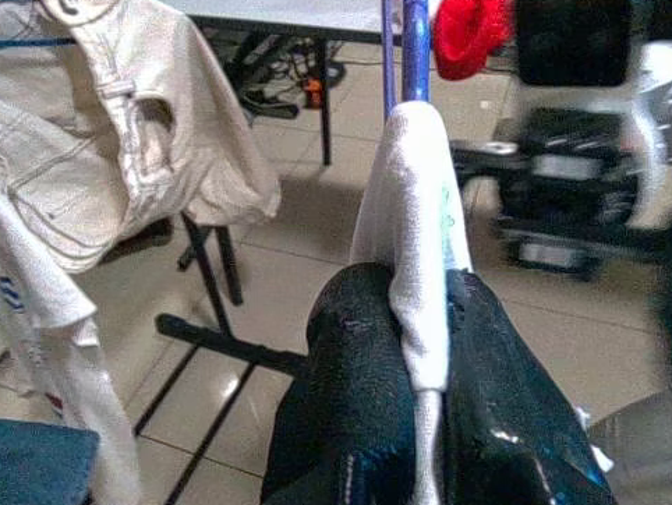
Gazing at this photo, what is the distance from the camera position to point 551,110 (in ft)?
0.68

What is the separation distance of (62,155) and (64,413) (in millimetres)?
334

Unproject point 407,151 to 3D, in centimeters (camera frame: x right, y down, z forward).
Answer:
(1.0, -1.4, 7.7)

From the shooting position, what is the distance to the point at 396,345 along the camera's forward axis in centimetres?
6.8

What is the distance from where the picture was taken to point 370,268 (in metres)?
0.08

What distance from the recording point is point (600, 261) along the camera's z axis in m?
0.21

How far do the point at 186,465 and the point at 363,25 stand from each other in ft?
2.68

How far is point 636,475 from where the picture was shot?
47.3cm

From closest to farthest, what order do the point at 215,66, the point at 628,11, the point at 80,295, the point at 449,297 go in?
the point at 449,297
the point at 628,11
the point at 80,295
the point at 215,66

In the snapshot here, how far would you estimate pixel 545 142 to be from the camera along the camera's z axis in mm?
199

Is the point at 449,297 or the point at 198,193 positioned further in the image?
the point at 198,193

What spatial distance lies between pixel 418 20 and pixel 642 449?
0.48 m

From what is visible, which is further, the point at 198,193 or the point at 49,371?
the point at 198,193

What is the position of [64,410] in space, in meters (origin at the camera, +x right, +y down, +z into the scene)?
(-0.346, 0.203, 0.730)

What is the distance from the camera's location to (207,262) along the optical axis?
3.409 feet

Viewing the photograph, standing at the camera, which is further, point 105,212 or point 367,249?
point 105,212

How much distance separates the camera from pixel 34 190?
2.436 feet

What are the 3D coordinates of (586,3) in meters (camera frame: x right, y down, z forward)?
(0.079, -0.078, 0.173)

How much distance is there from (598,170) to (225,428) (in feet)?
3.33

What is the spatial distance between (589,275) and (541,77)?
0.257 ft

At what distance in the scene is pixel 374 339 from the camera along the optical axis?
0.07m

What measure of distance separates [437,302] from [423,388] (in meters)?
0.01

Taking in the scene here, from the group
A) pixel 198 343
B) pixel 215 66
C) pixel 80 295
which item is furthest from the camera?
pixel 198 343
